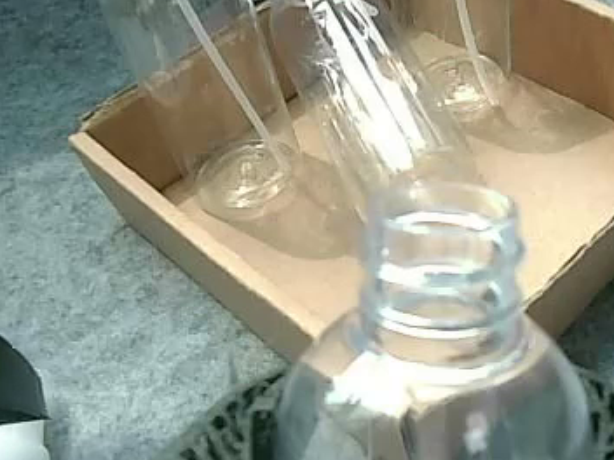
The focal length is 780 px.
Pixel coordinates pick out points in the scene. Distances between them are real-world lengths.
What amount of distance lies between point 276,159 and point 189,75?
0.177 feet

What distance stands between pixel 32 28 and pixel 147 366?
0.692ft

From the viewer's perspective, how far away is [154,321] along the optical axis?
262mm

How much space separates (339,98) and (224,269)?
74 mm

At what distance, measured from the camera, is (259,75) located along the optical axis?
259mm

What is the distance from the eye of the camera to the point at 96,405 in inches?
9.69

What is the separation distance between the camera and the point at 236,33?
242 mm

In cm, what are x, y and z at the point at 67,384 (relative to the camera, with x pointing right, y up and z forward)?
(-7.2, -4.7, 25.4)

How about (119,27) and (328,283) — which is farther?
(328,283)

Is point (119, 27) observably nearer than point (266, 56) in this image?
Yes

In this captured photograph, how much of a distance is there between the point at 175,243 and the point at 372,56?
8.6cm

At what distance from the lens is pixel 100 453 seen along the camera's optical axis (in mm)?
235

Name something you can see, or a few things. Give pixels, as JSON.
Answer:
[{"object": "upright clear bottle", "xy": [429, 344]}]

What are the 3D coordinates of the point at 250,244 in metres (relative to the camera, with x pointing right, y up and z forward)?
(-0.019, -0.005, 0.274)

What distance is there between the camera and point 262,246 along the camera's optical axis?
27.2cm

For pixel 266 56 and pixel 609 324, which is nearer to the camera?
pixel 609 324

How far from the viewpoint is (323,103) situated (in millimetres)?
264

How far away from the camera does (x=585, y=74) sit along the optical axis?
10.73 inches
